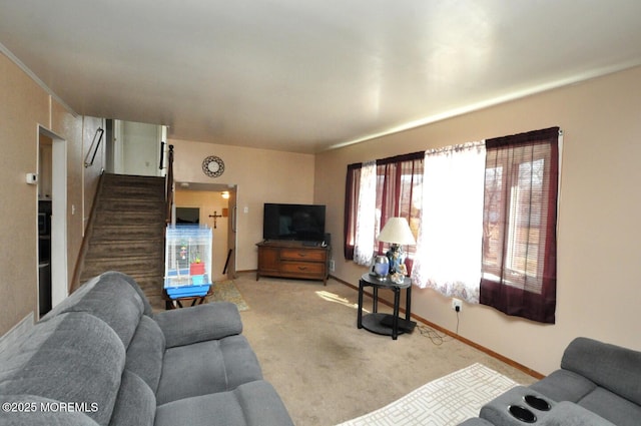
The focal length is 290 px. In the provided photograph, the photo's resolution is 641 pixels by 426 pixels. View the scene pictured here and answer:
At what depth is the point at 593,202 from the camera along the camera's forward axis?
7.30 ft

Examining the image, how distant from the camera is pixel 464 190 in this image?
3057 millimetres

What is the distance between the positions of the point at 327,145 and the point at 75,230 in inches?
154

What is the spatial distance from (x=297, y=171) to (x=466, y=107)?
3.66m

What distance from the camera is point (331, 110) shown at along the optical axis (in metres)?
3.25

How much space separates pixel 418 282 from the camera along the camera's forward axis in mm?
3525

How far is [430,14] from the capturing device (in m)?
1.56

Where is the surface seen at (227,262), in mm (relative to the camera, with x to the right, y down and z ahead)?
(-1995, 1057, 6234)

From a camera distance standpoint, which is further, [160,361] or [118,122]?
[118,122]

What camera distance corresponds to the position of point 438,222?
130 inches

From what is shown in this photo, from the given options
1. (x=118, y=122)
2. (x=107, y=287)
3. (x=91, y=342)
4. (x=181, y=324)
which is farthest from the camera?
(x=118, y=122)

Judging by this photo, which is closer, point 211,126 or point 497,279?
point 497,279

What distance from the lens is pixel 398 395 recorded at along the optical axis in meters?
2.21

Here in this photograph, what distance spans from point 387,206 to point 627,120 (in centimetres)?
243

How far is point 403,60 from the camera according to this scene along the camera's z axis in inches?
81.4

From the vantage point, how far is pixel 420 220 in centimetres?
354

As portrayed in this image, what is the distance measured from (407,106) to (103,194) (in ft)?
16.6

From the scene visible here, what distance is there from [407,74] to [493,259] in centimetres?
191

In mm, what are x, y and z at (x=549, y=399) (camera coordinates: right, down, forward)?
(1162, 946, 1470)

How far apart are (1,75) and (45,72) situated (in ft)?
1.49

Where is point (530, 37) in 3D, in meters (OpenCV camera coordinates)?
(1.26, -1.05, 1.74)

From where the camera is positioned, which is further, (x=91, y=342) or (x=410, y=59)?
(x=410, y=59)

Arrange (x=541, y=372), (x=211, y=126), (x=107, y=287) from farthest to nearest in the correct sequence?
(x=211, y=126), (x=541, y=372), (x=107, y=287)
